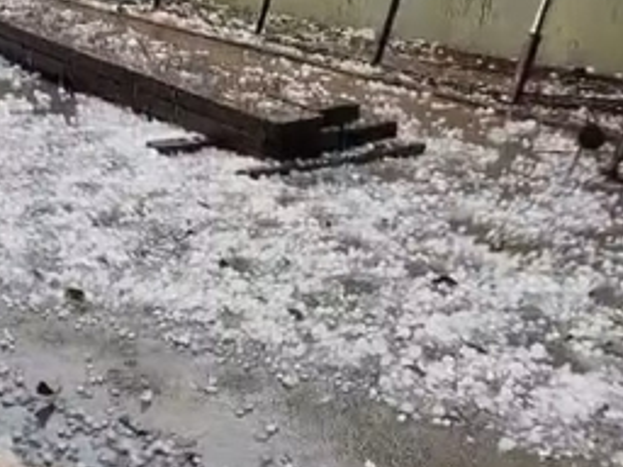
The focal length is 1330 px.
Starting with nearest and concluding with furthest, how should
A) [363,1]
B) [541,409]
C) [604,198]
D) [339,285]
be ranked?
1. [541,409]
2. [339,285]
3. [604,198]
4. [363,1]

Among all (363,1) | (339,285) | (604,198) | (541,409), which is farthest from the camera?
(363,1)

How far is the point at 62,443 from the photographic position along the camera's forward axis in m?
2.11

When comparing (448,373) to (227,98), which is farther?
(227,98)

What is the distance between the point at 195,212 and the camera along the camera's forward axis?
3.18 m

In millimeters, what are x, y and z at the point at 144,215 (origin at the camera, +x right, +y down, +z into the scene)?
(-393, -43, 3130)

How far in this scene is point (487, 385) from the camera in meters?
2.43

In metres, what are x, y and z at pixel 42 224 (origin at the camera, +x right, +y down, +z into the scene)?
(-0.61, -0.02, 3.01)

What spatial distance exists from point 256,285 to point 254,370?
1.28 feet

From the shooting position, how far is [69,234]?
2.97 metres

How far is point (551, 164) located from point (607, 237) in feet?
1.81

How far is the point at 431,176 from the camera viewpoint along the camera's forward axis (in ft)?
11.7

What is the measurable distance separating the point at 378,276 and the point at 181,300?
1.48ft

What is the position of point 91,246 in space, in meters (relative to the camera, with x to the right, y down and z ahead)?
(-0.48, 0.03, 2.91)

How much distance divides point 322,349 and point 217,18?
2.93m

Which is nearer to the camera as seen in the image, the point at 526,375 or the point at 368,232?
the point at 526,375

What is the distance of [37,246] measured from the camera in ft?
9.49

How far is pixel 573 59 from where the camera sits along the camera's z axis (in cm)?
474

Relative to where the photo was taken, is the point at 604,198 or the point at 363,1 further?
the point at 363,1

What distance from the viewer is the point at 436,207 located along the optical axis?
3.33 metres

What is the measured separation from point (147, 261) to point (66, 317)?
0.34 m

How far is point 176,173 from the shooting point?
344 cm

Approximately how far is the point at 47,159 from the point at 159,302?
961 millimetres
